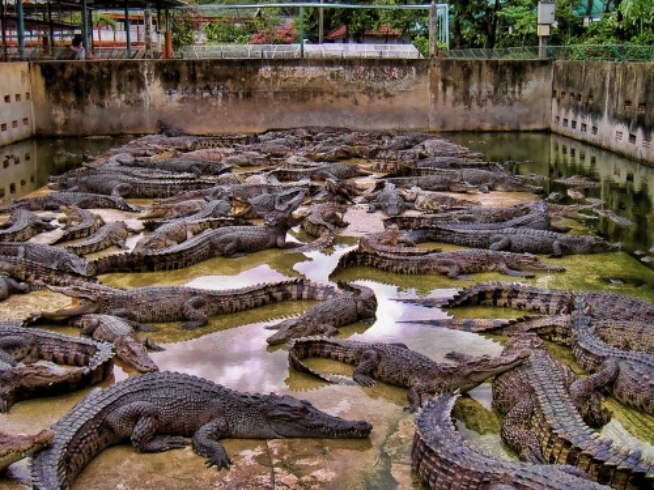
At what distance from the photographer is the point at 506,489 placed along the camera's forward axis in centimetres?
358

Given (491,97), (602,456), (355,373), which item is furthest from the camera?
(491,97)

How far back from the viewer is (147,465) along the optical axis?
4.36 m

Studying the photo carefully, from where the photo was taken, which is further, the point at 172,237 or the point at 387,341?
the point at 172,237

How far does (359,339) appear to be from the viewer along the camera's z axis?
20.7 ft

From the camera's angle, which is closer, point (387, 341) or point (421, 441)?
point (421, 441)

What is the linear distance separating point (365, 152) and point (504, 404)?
1250cm

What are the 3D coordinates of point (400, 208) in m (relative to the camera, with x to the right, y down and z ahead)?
(1.04, -0.52, 11.06)

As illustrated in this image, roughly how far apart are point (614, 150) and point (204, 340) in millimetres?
13659

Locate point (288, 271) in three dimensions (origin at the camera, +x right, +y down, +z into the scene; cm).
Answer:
(-41, 28, 837)

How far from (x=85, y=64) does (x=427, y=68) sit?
9.33 metres

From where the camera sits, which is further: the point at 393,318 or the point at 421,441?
the point at 393,318

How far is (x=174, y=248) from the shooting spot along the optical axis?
8328 mm

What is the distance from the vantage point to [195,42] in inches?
1402

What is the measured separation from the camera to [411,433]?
4.76m

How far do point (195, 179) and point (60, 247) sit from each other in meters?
4.49

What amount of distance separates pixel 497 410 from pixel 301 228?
571 cm

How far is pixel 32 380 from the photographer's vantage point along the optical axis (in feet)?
16.6

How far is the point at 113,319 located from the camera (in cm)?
615

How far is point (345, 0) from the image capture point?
33.9m

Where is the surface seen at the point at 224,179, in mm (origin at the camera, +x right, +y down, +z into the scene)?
(-1750, -1115, 13342)

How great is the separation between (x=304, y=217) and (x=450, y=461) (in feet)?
22.3

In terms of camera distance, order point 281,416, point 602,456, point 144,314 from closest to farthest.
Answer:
1. point 602,456
2. point 281,416
3. point 144,314
